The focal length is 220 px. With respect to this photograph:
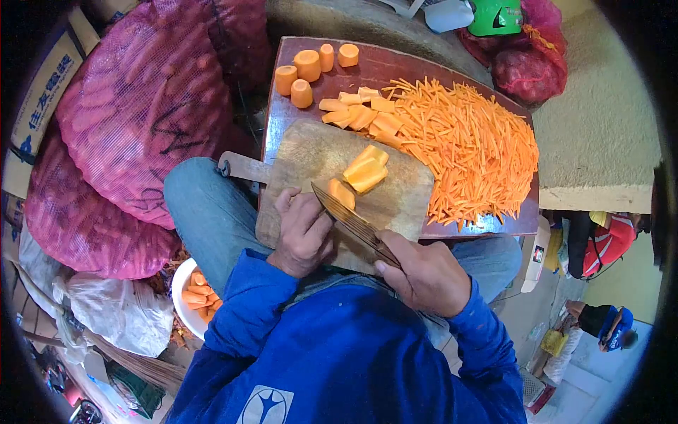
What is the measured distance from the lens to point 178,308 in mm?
604

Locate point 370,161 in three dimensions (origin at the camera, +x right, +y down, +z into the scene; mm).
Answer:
(56, -92, 353)

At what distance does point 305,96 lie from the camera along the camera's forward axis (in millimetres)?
343

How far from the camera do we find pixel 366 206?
381mm

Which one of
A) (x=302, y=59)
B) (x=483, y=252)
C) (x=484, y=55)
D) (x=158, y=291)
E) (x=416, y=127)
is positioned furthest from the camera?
(x=158, y=291)

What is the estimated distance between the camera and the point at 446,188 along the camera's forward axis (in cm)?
40.8

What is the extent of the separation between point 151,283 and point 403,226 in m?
0.986

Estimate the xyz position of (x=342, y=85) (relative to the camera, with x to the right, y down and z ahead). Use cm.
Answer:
(1.0, -26.9, 38.9)

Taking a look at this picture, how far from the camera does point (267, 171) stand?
354 millimetres

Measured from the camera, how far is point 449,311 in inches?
8.80

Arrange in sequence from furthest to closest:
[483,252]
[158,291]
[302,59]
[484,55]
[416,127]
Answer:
[158,291] > [484,55] > [483,252] > [416,127] > [302,59]

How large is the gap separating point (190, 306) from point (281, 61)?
86.0 centimetres

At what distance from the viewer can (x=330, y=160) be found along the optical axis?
0.366 m

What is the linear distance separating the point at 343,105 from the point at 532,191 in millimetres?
675

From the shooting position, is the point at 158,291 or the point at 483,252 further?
the point at 158,291

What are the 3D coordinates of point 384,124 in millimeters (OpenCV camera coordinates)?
(89, -172, 375)

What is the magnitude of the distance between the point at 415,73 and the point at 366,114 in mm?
204

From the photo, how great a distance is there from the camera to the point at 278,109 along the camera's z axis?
37.5cm

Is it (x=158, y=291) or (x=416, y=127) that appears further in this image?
(x=158, y=291)

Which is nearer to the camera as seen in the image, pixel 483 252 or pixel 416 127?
pixel 416 127

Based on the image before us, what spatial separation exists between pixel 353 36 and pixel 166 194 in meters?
0.746

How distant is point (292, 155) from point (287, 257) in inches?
6.73

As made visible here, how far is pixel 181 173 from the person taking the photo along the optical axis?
0.945 ft
